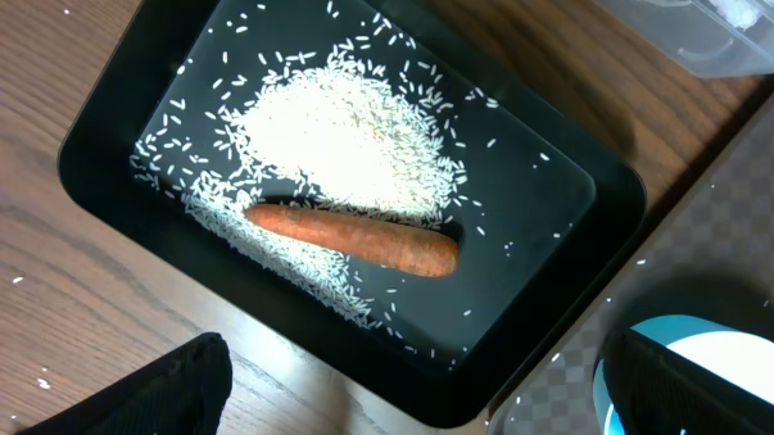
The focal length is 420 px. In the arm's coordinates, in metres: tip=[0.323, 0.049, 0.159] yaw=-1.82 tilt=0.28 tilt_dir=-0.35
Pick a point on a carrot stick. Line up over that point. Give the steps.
Carrot stick: at (415, 250)
Going straight down, the gripper lands at: (405, 213)
Gap right in the picture ≈ 0.006 m
Gap up in the picture ≈ -0.018 m
Picture right, in the arm's axes = (cos(yaw), sin(yaw)) = (cos(-1.82), sin(-1.82)) = (-0.247, -0.969)
Picture up, in the arm's axes = (-sin(yaw), cos(yaw)) = (0.969, -0.247)
Move = gap right * picture right + gap up * picture up = 0.006 * (-0.247, -0.969) + (-0.018) * (0.969, -0.247) = (-0.019, -0.001) m
Target = tip + move = (0.323, 0.049) + (-0.019, -0.001) = (0.304, 0.048) m
Distance to move = sqrt((-0.019)^2 + (-0.001)^2) = 0.019 m
Lined up before the move (within 0.02 m)? 0.019 < 0.02, so yes
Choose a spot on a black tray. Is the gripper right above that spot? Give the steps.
Black tray: at (571, 196)
Going straight down, the gripper lands at: (405, 213)
Gap right in the picture ≈ 0.104 m
Gap up in the picture ≈ 0.011 m
Picture right, in the arm's axes = (cos(yaw), sin(yaw)) = (cos(-1.82), sin(-1.82)) = (-0.247, -0.969)
Picture up, in the arm's axes = (-sin(yaw), cos(yaw)) = (0.969, -0.247)
Move = gap right * picture right + gap up * picture up = 0.104 * (-0.247, -0.969) + 0.011 * (0.969, -0.247) = (-0.015, -0.103) m
Target = tip + move = (0.323, 0.049) + (-0.015, -0.103) = (0.308, -0.054) m
Distance to move = sqrt((-0.015)^2 + (-0.103)^2) = 0.104 m
Lined up (within 0.02 m)? 0.104 >= 0.02, so no
